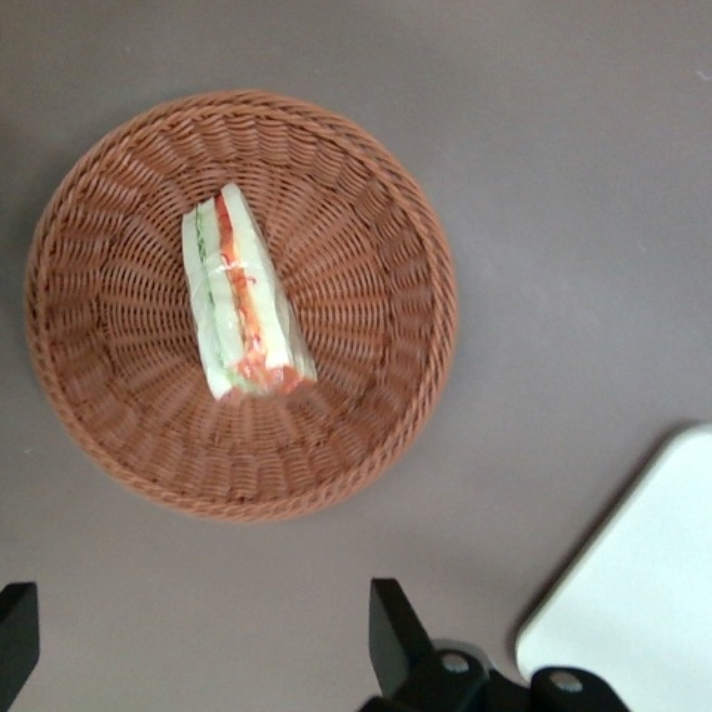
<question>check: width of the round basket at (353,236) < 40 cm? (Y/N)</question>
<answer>Y</answer>
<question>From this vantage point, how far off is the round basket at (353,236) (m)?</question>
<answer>about 0.418 m</answer>
